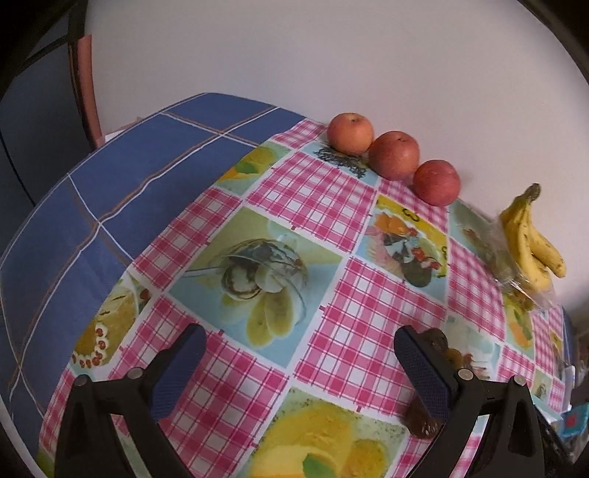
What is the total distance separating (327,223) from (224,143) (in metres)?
0.200

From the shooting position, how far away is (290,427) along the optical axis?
5.18 inches

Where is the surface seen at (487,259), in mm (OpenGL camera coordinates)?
(299, -2, -266)

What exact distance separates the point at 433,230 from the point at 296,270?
20.1 cm

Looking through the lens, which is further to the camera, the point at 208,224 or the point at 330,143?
the point at 330,143

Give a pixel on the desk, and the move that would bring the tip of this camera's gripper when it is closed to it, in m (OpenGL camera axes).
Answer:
(331, 331), offset (0.028, -0.025, -0.046)

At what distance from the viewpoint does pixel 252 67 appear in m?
0.334

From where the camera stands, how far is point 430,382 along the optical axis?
67 millimetres

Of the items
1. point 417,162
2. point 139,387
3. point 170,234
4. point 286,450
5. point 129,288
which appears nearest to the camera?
point 139,387

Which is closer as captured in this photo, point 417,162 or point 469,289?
point 469,289

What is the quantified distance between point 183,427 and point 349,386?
0.436ft

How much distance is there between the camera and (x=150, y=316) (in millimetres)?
152

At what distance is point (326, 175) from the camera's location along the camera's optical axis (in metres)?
0.274

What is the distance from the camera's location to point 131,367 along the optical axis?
0.417ft

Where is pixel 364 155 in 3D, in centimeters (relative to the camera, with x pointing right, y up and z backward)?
(10.9, 17.0, -33.4)

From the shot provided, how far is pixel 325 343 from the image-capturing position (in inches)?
6.75

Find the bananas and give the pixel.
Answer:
(530, 239)

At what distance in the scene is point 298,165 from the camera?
0.274 m

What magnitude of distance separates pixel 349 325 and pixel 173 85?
69.3cm
